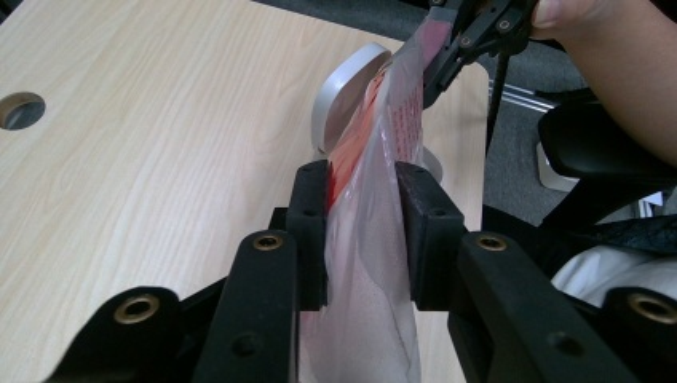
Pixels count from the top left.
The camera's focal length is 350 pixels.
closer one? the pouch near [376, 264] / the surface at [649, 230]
Between the surface at [649, 230] and the pouch near [376, 264], the nearer to the camera turns out to be the pouch near [376, 264].
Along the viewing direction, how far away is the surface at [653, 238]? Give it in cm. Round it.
From the lens, the surface at [653, 238] is about 37 centimeters away.
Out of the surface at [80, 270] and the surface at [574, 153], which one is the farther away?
Checking the surface at [80, 270] against the surface at [574, 153], the farther from the camera turns out to be the surface at [574, 153].
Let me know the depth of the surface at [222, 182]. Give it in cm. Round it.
The distance between the lens and the surface at [222, 182] is 36 centimeters.
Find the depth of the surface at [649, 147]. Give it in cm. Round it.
The scene depth at the surface at [649, 147] is 36 centimeters.
